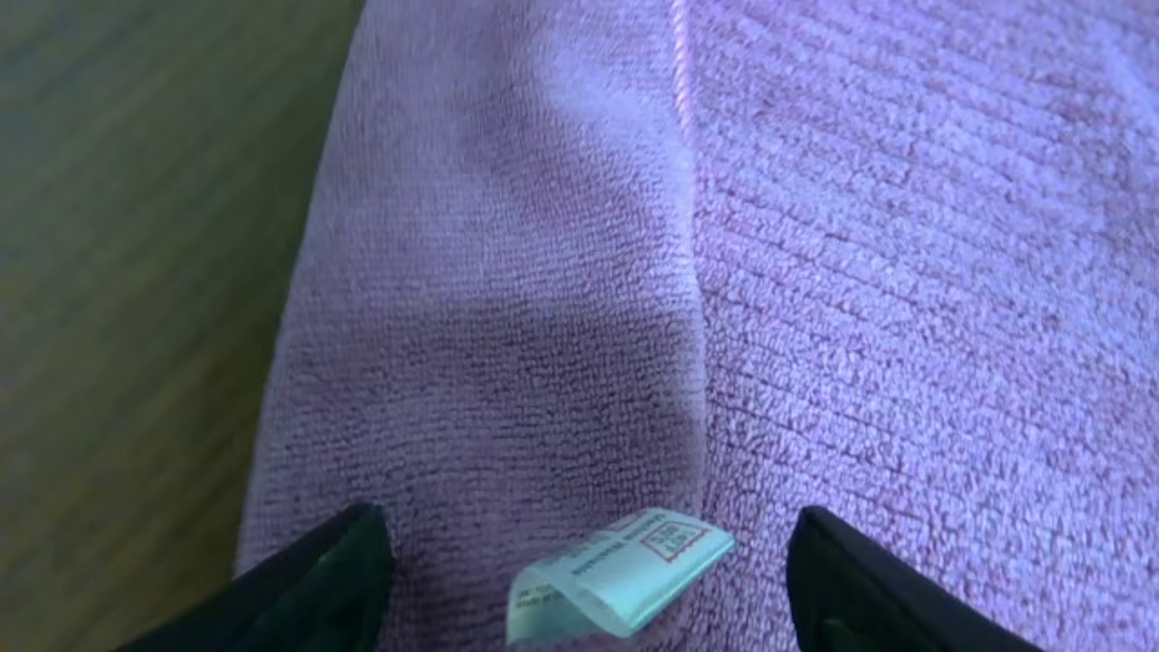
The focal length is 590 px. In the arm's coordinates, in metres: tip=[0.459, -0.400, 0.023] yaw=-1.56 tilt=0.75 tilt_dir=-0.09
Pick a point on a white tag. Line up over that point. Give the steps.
White tag: pixel (602, 587)
Spot straight below the gripper: (577, 535)
Offset right in the picture ≈ 0.001 m
Offset up in the picture ≈ -0.005 m
Picture right, in the arm's axes = (cos(yaw), sin(yaw)) = (cos(-1.56), sin(-1.56)) = (0.011, -1.000)
Picture up, in the arm's axes = (-sin(yaw), cos(yaw)) = (1.000, 0.011)
Move = offset right · picture right + offset up · picture up = 0.001 · (0.011, -1.000) + (-0.005) · (1.000, 0.011) = (-0.005, -0.001) m
Target = tip + move = (0.459, -0.400) + (-0.005, -0.001) = (0.454, -0.401) m
Distance to move = √((-0.005)² + (-0.001)²) = 0.005 m
Already lined up (within 0.02 m)? 0.005 < 0.02, so yes
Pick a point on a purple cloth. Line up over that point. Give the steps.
Purple cloth: pixel (859, 343)
Spot straight below the gripper: (577, 535)
Offset right in the picture ≈ 0.063 m
Offset up in the picture ≈ 0.039 m
Picture right, in the arm's axes = (cos(yaw), sin(yaw)) = (cos(-1.56), sin(-1.56)) = (0.011, -1.000)
Picture up, in the arm's axes = (-sin(yaw), cos(yaw)) = (1.000, 0.011)
Move = offset right · picture right + offset up · picture up = 0.063 · (0.011, -1.000) + 0.039 · (1.000, 0.011) = (0.040, -0.063) m
Target = tip + move = (0.459, -0.400) + (0.040, -0.063) = (0.499, -0.463) m
Distance to move = √(0.040² + (-0.063)²) = 0.075 m
Already lined up (within 0.02 m)? 0.075 ≥ 0.02, so no
